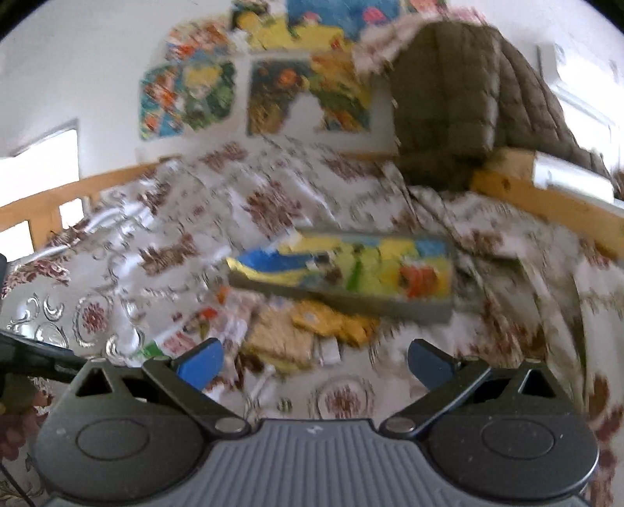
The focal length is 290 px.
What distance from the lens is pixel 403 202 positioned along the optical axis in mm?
745

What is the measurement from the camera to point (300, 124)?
113.1 centimetres

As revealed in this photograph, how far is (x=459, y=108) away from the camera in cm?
61.9

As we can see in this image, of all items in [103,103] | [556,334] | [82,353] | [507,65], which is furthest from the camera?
[103,103]

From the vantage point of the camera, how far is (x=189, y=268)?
1.630 ft

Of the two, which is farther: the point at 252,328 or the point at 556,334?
the point at 252,328

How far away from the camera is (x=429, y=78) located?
0.69 metres

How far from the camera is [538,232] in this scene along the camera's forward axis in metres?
0.40

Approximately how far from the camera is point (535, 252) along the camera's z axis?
0.32 meters

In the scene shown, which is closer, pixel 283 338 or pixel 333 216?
pixel 283 338

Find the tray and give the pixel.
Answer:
[343,268]

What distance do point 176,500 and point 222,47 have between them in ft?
4.76

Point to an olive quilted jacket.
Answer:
(449, 109)

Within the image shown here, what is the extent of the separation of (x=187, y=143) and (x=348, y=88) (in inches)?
30.03

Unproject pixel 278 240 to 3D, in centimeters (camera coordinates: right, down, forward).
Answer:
(-8.0, -6.4, 61.8)

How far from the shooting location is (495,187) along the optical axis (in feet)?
1.91

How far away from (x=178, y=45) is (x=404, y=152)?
1158 millimetres

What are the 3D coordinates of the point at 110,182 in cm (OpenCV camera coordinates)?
(-67.6, -29.2, 74.6)

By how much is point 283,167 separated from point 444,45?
0.64 m
